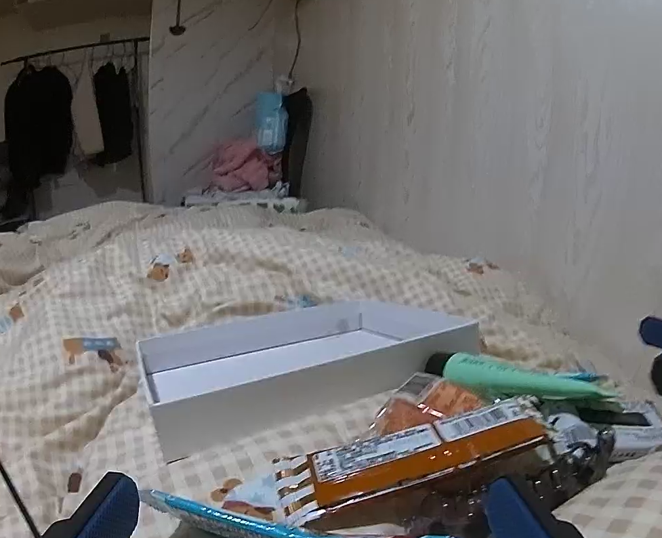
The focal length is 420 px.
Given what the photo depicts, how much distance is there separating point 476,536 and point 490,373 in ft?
0.424

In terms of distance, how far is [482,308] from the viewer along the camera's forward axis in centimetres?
51.2

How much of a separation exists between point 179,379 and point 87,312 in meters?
0.190

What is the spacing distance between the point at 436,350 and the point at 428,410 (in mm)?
106

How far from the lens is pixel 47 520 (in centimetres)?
20.9

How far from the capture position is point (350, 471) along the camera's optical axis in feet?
0.547

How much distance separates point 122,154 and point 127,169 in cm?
33.0

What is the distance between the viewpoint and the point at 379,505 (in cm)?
16.0

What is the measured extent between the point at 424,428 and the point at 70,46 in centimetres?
281.0

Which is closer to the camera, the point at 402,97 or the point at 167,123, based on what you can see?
the point at 402,97

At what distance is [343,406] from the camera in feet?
0.871

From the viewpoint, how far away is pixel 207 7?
1875mm

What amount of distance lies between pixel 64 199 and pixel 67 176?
6.02 inches

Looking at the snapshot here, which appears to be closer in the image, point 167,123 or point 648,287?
point 648,287

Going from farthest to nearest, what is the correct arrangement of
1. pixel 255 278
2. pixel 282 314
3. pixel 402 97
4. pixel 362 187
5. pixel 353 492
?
pixel 362 187 > pixel 402 97 > pixel 255 278 > pixel 282 314 > pixel 353 492

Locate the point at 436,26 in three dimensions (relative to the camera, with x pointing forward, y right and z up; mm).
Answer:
(965, 283, 671)

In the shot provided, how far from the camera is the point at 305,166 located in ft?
6.142

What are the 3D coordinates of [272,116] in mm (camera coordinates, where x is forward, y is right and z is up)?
(1662, -235, 651)

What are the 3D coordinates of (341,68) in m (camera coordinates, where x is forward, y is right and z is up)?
(1.463, 0.048, 0.776)

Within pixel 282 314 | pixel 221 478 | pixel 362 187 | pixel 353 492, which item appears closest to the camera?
pixel 353 492

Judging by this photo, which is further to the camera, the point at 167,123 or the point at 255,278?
the point at 167,123

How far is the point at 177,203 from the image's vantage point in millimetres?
2151

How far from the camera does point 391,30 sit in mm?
1147
